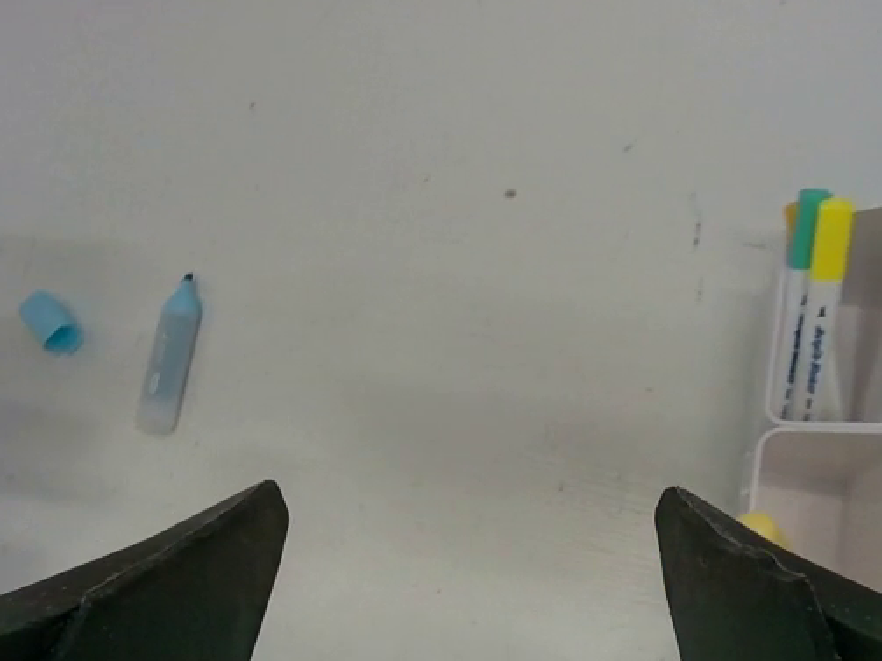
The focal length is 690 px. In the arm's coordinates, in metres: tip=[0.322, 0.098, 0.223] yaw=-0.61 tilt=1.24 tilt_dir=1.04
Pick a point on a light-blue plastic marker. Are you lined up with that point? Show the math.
Light-blue plastic marker: at (165, 381)
Going straight down, the gripper lands at: (577, 596)
Gap right in the image ≈ -0.241 m
Gap up in the image ≈ 0.127 m
Image right, in the arm's axes = (cos(yaw), sin(yaw)) = (cos(-0.61), sin(-0.61)) = (0.820, -0.573)
Image up, in the arm's axes = (-sin(yaw), cos(yaw)) = (0.573, 0.820)
Move = gap right × image right + gap up × image up = -0.241 × (0.820, -0.573) + 0.127 × (0.573, 0.820) = (-0.125, 0.242) m
Target = tip + move = (0.322, 0.098) + (-0.125, 0.242) = (0.197, 0.340) m
Distance to move = √((-0.125)² + 0.242²) = 0.272 m
Lined up (within 0.02 m)? 0.272 ≥ 0.02, so no
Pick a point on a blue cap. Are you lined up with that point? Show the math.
Blue cap: at (48, 318)
Going straight down, the gripper lands at: (577, 596)
Gap right in the image ≈ -0.331 m
Gap up in the image ≈ 0.175 m
Image right, in the arm's axes = (cos(yaw), sin(yaw)) = (cos(-0.61), sin(-0.61)) = (0.820, -0.573)
Image up, in the arm's axes = (-sin(yaw), cos(yaw)) = (0.573, 0.820)
Move = gap right × image right + gap up × image up = -0.331 × (0.820, -0.573) + 0.175 × (0.573, 0.820) = (-0.171, 0.333) m
Target = tip + move = (0.322, 0.098) + (-0.171, 0.333) = (0.151, 0.431) m
Distance to move = √((-0.171)² + 0.333²) = 0.374 m
Lined up (within 0.02 m)? 0.374 ≥ 0.02, so no
